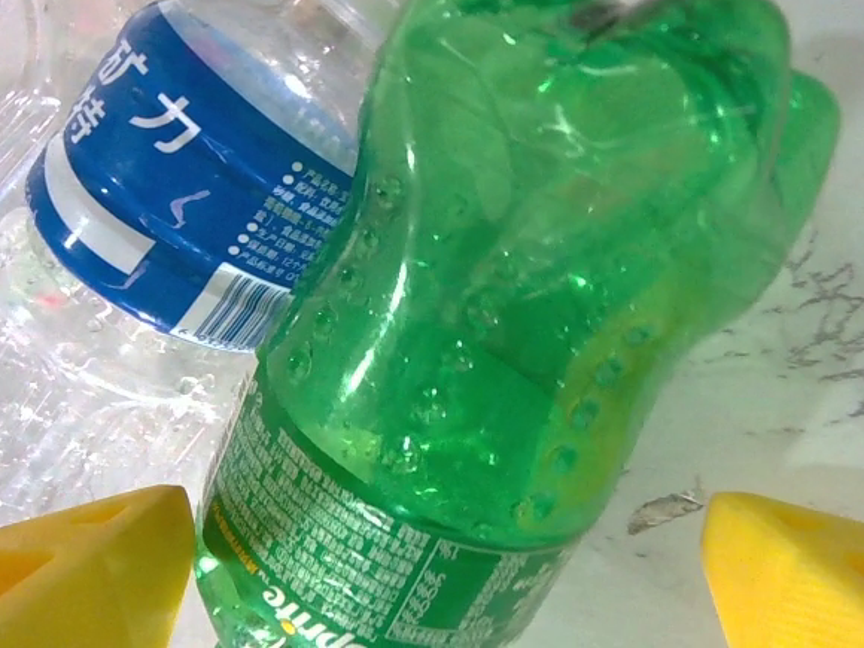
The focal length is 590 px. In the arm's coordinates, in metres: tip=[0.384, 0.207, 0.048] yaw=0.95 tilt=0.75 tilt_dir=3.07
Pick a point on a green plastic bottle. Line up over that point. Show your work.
Green plastic bottle: at (593, 172)
Spot straight below the gripper: (450, 521)
Error right in the image ≈ 0.028 m
Error up in the image ≈ 0.048 m
Image right, in the arm's axes = (cos(yaw), sin(yaw)) = (cos(0.95), sin(0.95)) = (0.582, 0.813)
Image up, in the arm's axes = (-sin(yaw), cos(yaw)) = (-0.813, 0.582)
Move = error right × image right + error up × image up = 0.028 × (0.582, 0.813) + 0.048 × (-0.813, 0.582) = (-0.023, 0.051) m
Goal = tip + move = (0.384, 0.207) + (-0.023, 0.051) = (0.361, 0.258) m
Length of the move = √((-0.023)² + 0.051²) = 0.056 m
Lined up to begin with (within 0.02 m)? 0.056 ≥ 0.02, so no
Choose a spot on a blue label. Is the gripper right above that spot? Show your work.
Blue label: at (173, 197)
Spot straight below the gripper: (450, 521)
Error right in the image ≈ -0.038 m
Error up in the image ≈ 0.051 m
Image right, in the arm's axes = (cos(yaw), sin(yaw)) = (cos(0.95), sin(0.95)) = (0.582, 0.813)
Image up, in the arm's axes = (-sin(yaw), cos(yaw)) = (-0.813, 0.582)
Move = error right × image right + error up × image up = -0.038 × (0.582, 0.813) + 0.051 × (-0.813, 0.582) = (-0.064, -0.001) m
Goal = tip + move = (0.384, 0.207) + (-0.064, -0.001) = (0.320, 0.206) m
Length of the move = √((-0.064)² + (-0.001)²) = 0.064 m
Lined up (within 0.02 m)? 0.064 ≥ 0.02, so no
